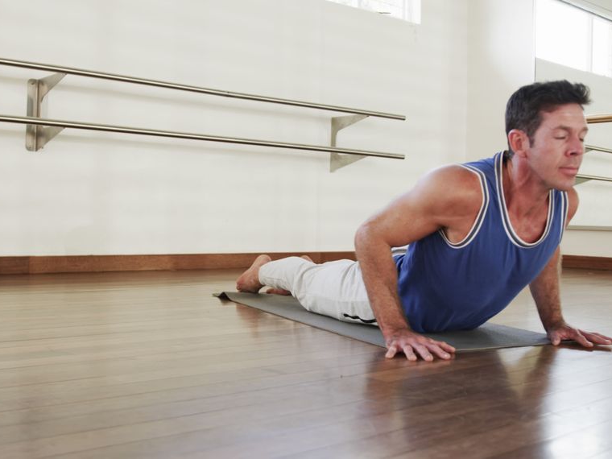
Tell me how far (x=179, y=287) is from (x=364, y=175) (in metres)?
1.91

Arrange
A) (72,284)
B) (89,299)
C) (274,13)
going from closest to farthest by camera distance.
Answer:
(89,299) < (72,284) < (274,13)

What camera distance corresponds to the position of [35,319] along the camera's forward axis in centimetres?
188

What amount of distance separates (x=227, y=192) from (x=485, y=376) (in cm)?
262

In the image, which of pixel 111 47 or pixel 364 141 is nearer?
pixel 111 47

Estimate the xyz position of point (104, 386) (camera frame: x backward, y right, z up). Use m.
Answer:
(-1.19, -0.33, -0.26)

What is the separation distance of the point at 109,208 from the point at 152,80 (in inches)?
24.8

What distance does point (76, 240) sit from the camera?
3.27 metres

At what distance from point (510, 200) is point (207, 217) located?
2.42 metres

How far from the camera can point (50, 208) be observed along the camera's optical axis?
10.5 feet

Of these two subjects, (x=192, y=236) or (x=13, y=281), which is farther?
(x=192, y=236)

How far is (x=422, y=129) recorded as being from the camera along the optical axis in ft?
15.4

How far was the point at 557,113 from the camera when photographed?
140 centimetres

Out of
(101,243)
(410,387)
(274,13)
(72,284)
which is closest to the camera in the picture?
(410,387)

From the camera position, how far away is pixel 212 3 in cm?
374

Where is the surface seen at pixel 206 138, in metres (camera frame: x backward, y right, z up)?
(-3.34, -0.46, 0.42)

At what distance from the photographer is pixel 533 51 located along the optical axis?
181 inches

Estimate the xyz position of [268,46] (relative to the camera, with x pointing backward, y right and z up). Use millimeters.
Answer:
(-3945, -206, 1007)

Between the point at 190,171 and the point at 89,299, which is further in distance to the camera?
the point at 190,171

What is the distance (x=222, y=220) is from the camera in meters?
3.76

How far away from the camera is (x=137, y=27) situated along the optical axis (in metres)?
3.47

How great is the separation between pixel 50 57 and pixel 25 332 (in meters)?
1.89

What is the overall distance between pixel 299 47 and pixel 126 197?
137cm
